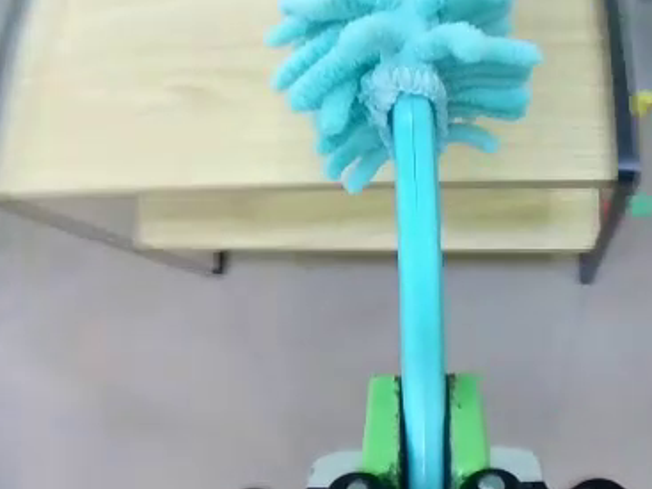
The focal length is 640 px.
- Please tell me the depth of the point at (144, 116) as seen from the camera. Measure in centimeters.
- Close to 36.8 cm.
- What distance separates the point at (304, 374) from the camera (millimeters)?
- Its depth is about 668 mm.
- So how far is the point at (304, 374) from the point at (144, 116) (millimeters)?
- The distance is about 377 mm.
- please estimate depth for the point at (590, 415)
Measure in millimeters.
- 568 mm from the camera.
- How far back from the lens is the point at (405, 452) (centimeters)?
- Around 12.8 cm.
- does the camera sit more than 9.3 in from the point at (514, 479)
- No.
